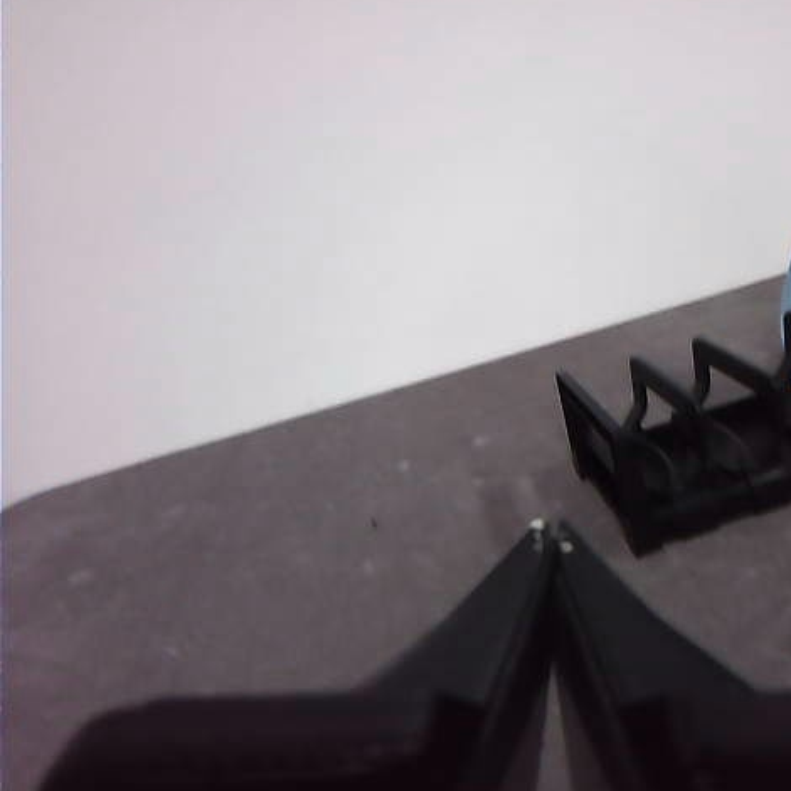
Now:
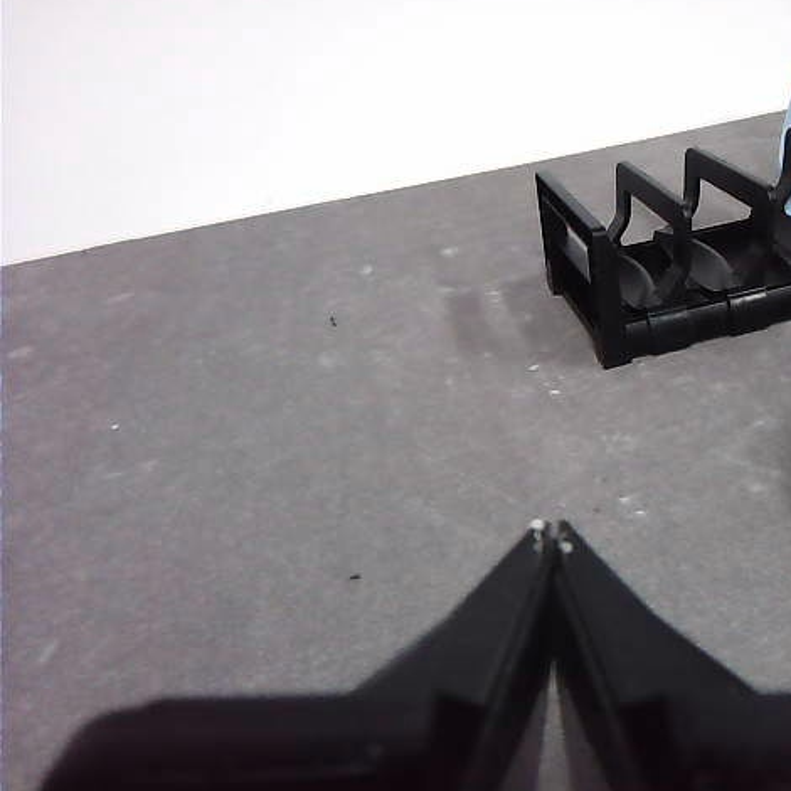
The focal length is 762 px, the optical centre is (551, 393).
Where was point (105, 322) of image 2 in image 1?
[160, 538]
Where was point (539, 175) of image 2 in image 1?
[559, 375]
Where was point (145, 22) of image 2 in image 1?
[198, 259]
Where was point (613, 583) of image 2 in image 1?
on the gripper
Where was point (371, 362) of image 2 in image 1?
[412, 565]
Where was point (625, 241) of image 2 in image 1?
[645, 425]
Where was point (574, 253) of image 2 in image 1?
[597, 445]
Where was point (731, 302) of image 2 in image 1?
[751, 482]
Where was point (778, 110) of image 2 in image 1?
[777, 275]
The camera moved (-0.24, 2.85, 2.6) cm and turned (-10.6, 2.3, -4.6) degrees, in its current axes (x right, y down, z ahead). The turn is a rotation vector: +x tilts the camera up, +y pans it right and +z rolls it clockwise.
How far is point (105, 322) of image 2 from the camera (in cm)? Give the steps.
Same point in image 1: (160, 538)
Lens distortion: small
With the camera's turn undone = (160, 538) rotated by (10.6, -2.3, 4.6) degrees = (122, 364)
Shift in y = 364 - 322 = 42 px
Pixels from centre = 364 - 393 = -29 px
Depth = (focal length × move down - pixels from centre × move ahead) / shift = (762 × 2.85 - (-29) × 2.6) / 42 = (2171.7 - (-75.4)) / 42 = 2247.1 / 42 = 53.5 cm
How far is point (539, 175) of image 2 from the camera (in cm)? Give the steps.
Same point in image 1: (559, 375)
Lens distortion: small
With the camera's turn undone = (559, 375) rotated by (10.6, -2.3, 4.6) degrees = (535, 231)
Shift in y = 231 - 175 = 56 px
Pixels from centre = 231 - 393 = -162 px
Depth = (focal length × move down - pixels from centre × move ahead) / shift = (762 × 2.85 - (-162) × 2.6) / 56 = (2171.7 - (-421.2)) / 56 = 2592.9 / 56 = 46.3 cm
